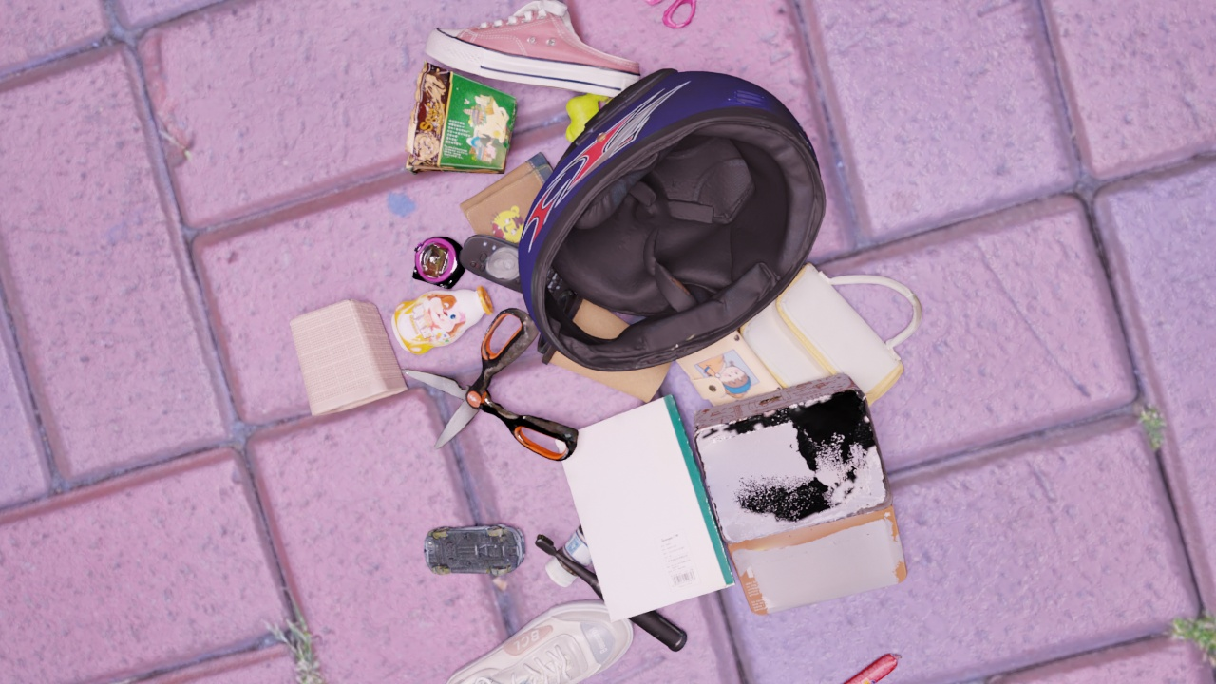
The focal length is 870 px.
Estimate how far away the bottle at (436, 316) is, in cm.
98.1
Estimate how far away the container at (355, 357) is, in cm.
98.3
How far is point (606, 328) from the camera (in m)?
0.911
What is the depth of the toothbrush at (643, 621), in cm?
97.0
